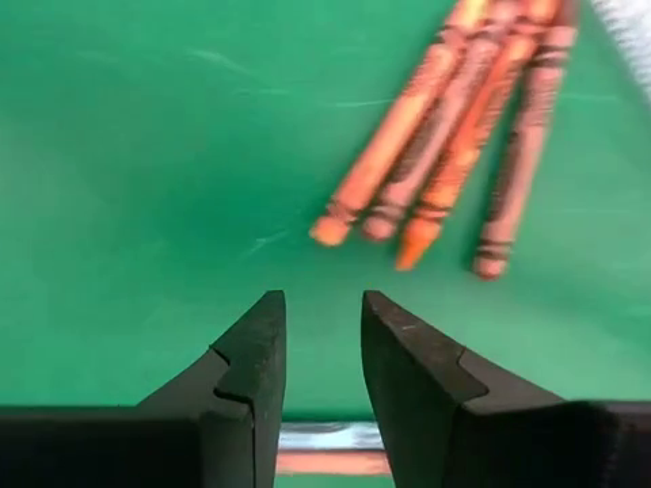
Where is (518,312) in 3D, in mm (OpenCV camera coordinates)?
(68, 24, 161)

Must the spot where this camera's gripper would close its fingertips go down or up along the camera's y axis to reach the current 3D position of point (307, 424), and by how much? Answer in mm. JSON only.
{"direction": "down", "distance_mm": 47}

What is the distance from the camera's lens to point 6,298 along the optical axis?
14.0cm

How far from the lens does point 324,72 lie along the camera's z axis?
0.136 m

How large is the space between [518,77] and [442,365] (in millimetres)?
107

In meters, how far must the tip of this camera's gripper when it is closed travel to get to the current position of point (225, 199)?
0.056

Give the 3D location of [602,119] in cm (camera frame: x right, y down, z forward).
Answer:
(9.0, -4.0, 15.0)

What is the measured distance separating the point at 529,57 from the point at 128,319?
6.04 inches

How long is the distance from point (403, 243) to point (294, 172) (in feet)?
0.142

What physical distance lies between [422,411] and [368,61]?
105 millimetres

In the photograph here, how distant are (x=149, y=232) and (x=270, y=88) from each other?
0.060 metres

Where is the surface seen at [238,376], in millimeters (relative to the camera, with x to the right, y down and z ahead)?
(-13, 19, 64)

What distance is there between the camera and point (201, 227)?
142 mm

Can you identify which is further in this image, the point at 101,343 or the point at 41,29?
the point at 101,343

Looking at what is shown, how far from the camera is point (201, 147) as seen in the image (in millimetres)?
137

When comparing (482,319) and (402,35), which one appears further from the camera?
(482,319)

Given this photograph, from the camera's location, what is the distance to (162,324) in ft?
0.484

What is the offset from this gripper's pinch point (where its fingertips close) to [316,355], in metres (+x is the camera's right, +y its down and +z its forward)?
(-0.005, 0.022, 0.046)

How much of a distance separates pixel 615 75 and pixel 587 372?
0.103m

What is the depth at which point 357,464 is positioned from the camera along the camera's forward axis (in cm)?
16.0

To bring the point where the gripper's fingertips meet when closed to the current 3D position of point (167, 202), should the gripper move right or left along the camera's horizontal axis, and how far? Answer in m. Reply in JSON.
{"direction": "left", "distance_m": 0.053}

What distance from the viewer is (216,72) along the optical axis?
0.435ft

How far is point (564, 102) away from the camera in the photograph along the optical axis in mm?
147

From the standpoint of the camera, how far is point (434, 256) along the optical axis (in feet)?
0.503

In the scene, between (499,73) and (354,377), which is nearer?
(499,73)
